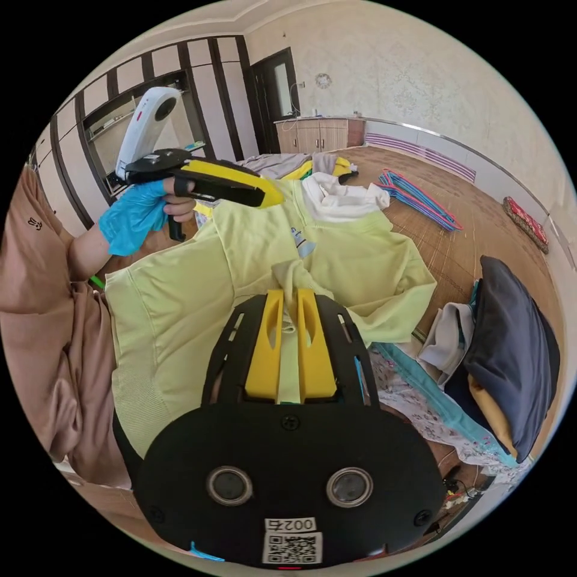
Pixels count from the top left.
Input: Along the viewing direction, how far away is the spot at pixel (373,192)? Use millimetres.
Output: 511 mm.
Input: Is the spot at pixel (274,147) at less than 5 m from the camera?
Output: Yes.
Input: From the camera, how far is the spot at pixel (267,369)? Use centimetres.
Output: 6.6 cm.
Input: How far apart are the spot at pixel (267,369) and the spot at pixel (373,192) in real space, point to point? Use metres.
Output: 0.676 m.
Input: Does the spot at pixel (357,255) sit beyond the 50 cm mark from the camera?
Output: No.
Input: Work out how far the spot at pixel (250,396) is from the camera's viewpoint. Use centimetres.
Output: 5.8 cm.
